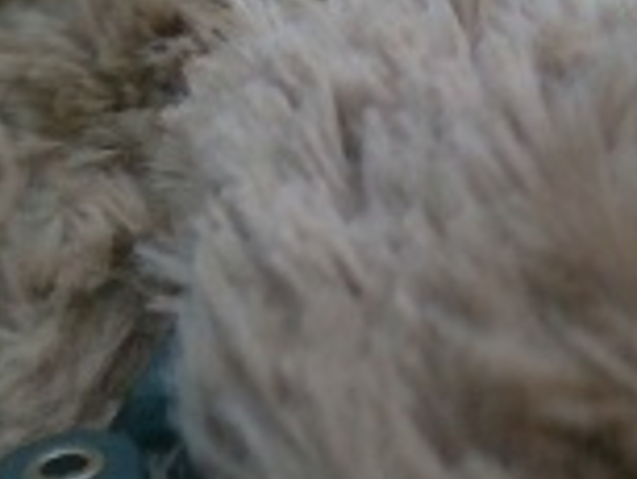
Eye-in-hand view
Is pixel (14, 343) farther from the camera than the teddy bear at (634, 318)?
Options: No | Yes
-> Yes
